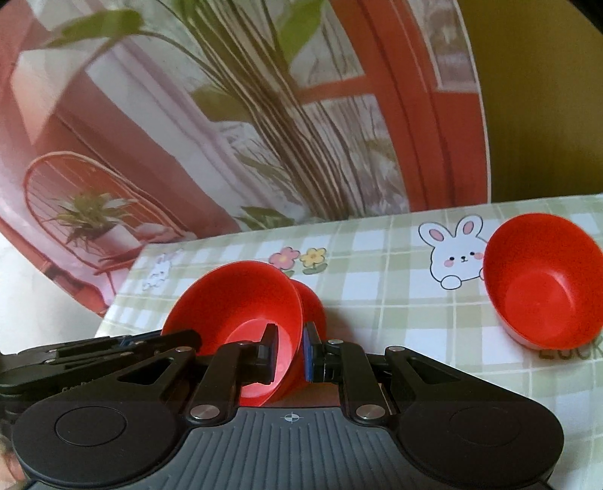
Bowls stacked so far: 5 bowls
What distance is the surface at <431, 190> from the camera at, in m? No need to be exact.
About 0.30 m.
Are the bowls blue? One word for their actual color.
Red
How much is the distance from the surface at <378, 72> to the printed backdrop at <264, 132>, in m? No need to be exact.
Estimated: 0.15 m.
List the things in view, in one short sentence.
There are red bowls, a checked tablecloth with bunny and flower prints, a printed backdrop and a black gripper.
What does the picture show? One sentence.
A black gripper has its jaws at a red bowl on a green and white checked cloth, with another red bowl to the right and a printed room scene behind.
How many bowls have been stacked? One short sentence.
5 bowls have been stacked so far.
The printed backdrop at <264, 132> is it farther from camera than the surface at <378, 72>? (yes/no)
yes
